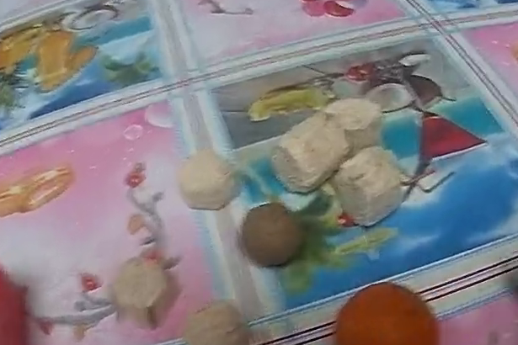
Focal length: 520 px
Turning the picture a quarter turn counterclockwise, is the tan round ball @ [273, 236] then above or below the orange @ [385, 335]? Below
With a gradient filter shading the lower part of the frame, which of the orange @ [385, 335] or the beige chunk @ [306, 156] receives heavier shading? The orange
In 'from the camera, the beige chunk @ [306, 156] is on the ___ of the orange @ [385, 335]', which option is correct, right or left? Left
